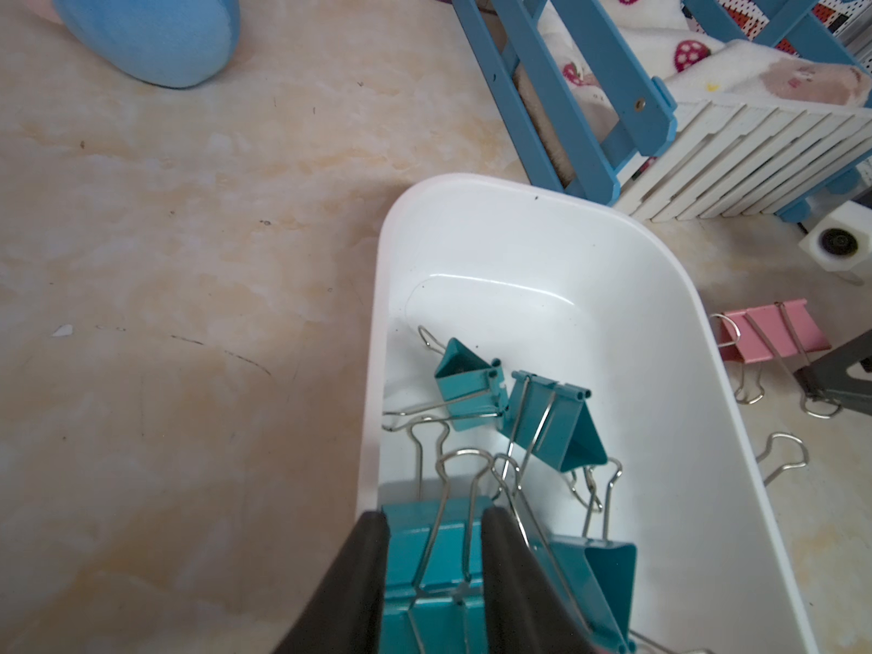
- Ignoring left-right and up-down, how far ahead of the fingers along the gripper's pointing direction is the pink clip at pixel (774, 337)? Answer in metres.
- about 0.14 metres
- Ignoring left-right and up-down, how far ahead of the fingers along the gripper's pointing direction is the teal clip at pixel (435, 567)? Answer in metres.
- about 0.03 metres
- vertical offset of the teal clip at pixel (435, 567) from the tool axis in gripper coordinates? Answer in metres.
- 0.07 metres down
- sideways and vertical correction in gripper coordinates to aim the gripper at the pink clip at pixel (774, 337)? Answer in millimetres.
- 221 millimetres right / 25 millimetres down
